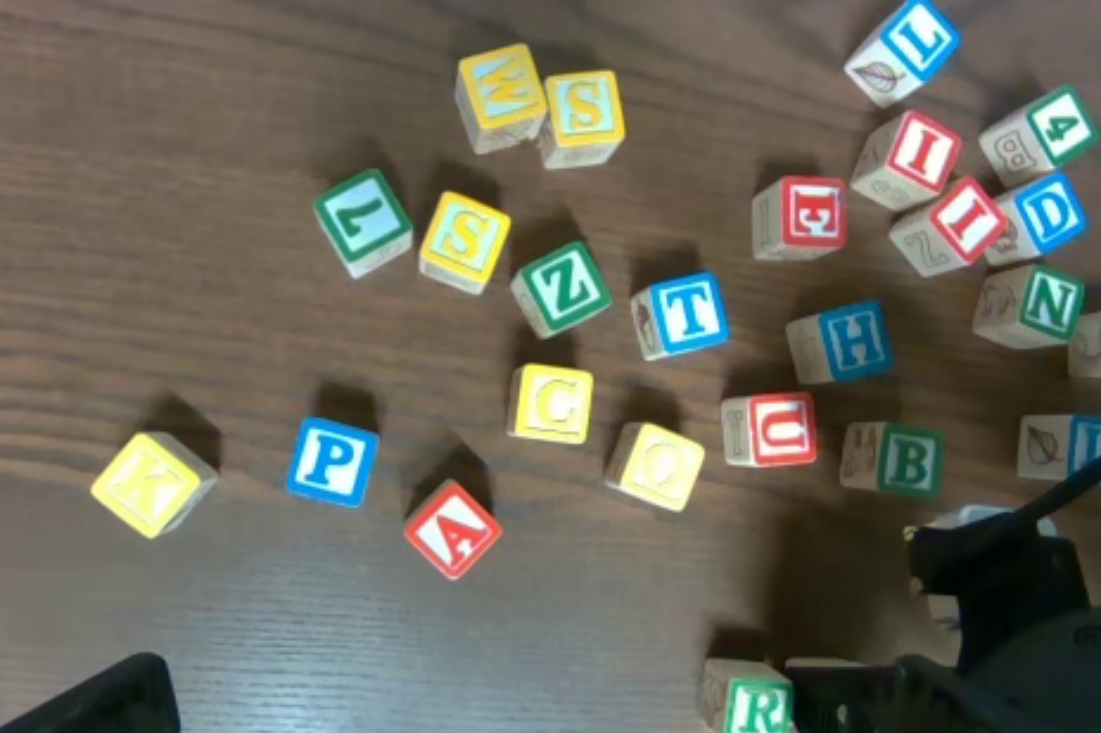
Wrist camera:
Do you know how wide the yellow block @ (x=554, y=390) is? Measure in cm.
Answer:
3.2 centimetres
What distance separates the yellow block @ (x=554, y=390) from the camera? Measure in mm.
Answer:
319 millimetres
